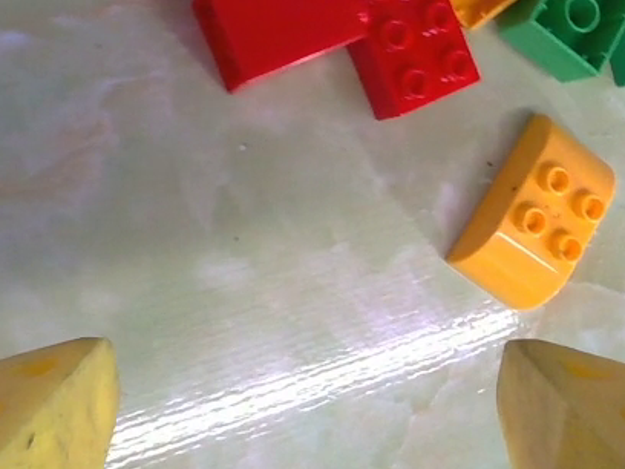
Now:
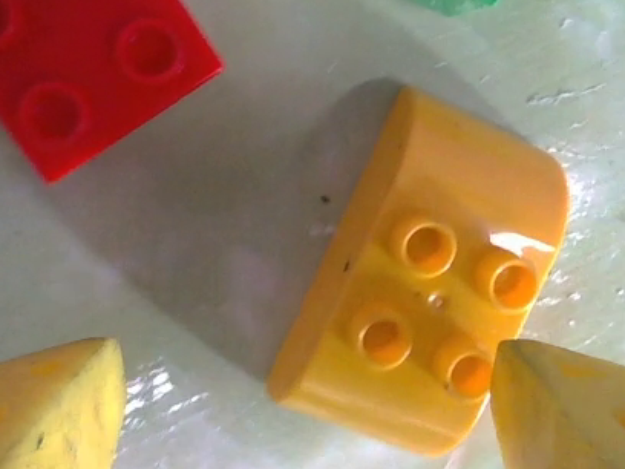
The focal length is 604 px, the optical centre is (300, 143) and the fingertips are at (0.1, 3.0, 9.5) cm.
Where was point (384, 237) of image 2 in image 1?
[538, 174]
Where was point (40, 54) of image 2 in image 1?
[415, 56]
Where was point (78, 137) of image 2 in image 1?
[424, 96]
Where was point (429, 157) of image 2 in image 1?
[558, 142]
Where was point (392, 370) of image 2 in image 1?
[537, 237]
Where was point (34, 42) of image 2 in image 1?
[414, 50]
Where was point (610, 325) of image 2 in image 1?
[619, 267]
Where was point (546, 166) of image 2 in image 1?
[605, 163]
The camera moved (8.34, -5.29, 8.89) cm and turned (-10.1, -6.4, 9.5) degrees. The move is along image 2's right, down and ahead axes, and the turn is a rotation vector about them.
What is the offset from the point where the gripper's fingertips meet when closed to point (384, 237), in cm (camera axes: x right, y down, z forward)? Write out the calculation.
Match in image 1: (538, 174)
Lens distortion: small
Corrected for the turn = (538, 174) rotated by (10.1, 6.4, -9.5) degrees = (616, 18)
Parallax in x = 616 - 384 = 232 px
Pixels from centre = 616 - 300 = 316 px
Depth = (focal length * move right - pixels from centre * move ahead) / parallax = (604 * 8.34 - 316 * 8.89) / 232 = (5037.36 - 2809.24) / 232 = 2228.12 / 232 = 9.6 cm
Right of the camera = (x - centre x) * depth / focal length = (384 - 300) * 9.6 / 604 = 1.3 cm
Down from the camera = (y - centre y) * depth / focal length = (237 - 143) * 9.6 / 604 = 1.5 cm
From the fingertips = (right, down, depth) - fingertips = (1.3, 1.5, 9.6) - (0.1, 3.0, 9.5) = (1.2, -1.5, 0.1) cm
If I closed now, would that point be between the fingertips? maybe
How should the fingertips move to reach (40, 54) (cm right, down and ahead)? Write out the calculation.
Match in image 1: (415, 56)
Lens distortion: small
Corrected for the turn = (415, 56) rotated by (10.1, 6.4, -9.5) degrees = (467, -86)
Parallax in x = 467 - 40 = 427 px
Pixels from centre = 467 - 300 = 167 px
Depth = (focal length * move right - pixels from centre * move ahead) / parallax = (604 * 8.34 - 167 * 8.89) / 427 = (5037.36 - 1484.63) / 427 = 3552.73 / 427 = 8.3 cm
Right of the camera = (x - centre x) * depth / focal length = (40 - 300) * 8.3 / 604 = -3.6 cm
Down from the camera = (y - centre y) * depth / focal length = (54 - 143) * 8.3 / 604 = -1.2 cm
From the fingertips = (right, down, depth) - fingertips = (-3.6, -1.2, 8.3) - (0.1, 3.0, 9.5) = (-3.7, -4.2, -1.2) cm
If I closed now, would that point be between the fingertips? no
